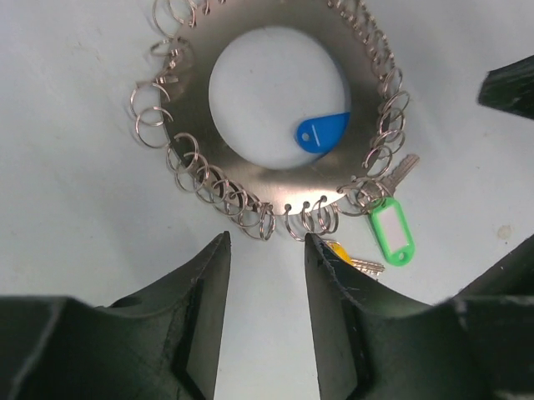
Query: Should someone behind the camera, looking the same way, grab the green key seen at (392, 232) with their right or left hand if they want to reach across their body? Return JSON.
Result: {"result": "left"}
Query: Going by the picture, should the green key seen at (392, 232) be shifted right or left to make it more off-centre? Return JSON.
Result: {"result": "right"}
